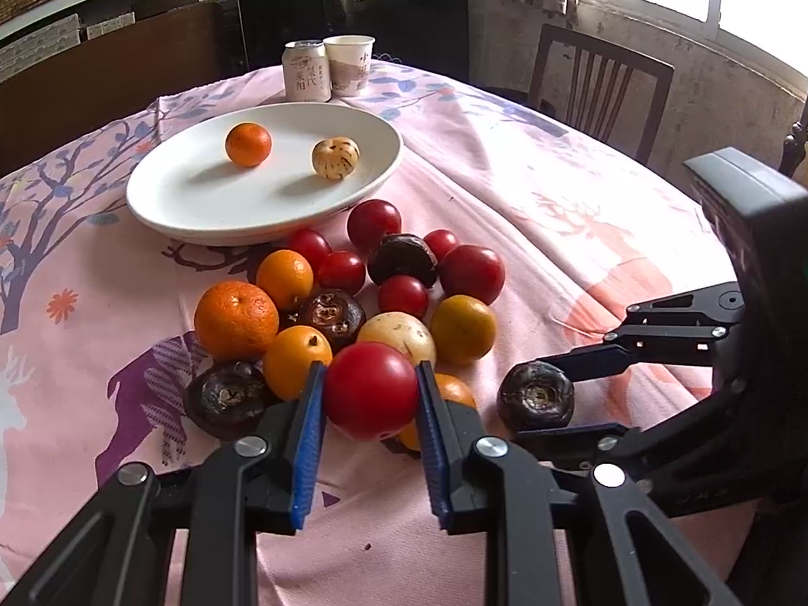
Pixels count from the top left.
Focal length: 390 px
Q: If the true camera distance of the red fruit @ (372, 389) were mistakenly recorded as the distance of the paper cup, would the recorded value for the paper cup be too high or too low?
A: Too low.
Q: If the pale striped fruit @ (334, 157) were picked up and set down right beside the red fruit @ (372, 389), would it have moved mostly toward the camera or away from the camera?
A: Toward the camera.
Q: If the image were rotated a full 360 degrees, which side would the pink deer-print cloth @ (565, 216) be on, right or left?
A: Right.
